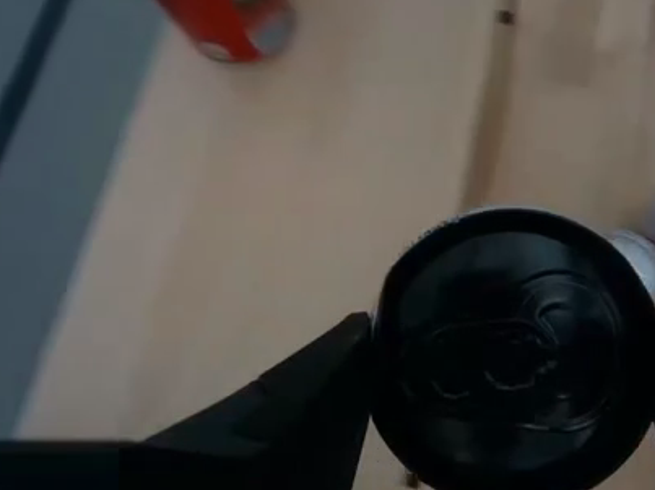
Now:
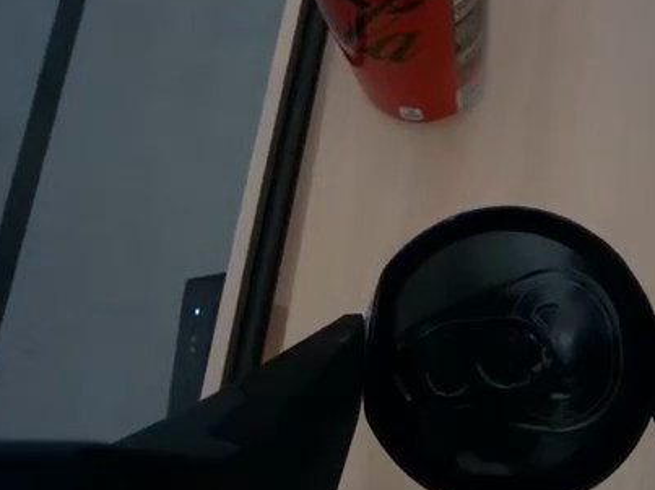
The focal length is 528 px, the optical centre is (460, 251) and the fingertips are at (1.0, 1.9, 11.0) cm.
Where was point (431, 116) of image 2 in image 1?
[236, 57]
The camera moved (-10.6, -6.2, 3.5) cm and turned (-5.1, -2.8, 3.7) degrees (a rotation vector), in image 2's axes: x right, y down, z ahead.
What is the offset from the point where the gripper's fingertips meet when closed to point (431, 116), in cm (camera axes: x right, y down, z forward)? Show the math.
Same point in image 1: (236, 57)
Lens distortion: small
Corrected for the turn = (236, 57) rotated by (5.1, 2.8, -3.7) degrees = (245, 21)
Shift in x = 245 - 431 = -186 px
Pixels from centre = 245 - 460 = -215 px
Depth = (focal length * move right - pixels from centre * move ahead) / shift = (528 * (-10.6) - (-215) * 3.5) / (-186) = (-5596.8 - (-752.5)) / (-186) = -4844.3 / (-186) = 26.0 cm
Right of the camera = (x - centre x) * depth / focal length = (431 - 460) * 26.0 / 528 = -1.4 cm
Down from the camera = (y - centre y) * depth / focal length = (116 - 251) * 26.0 / 528 = -6.6 cm
Offset = (right, down, depth) - fingertips = (-1.4, -6.6, 26.0) - (1.0, 1.9, 11.0) = (-2.4, -8.5, 15.0) cm
If I closed now, would that point be between the fingertips? no
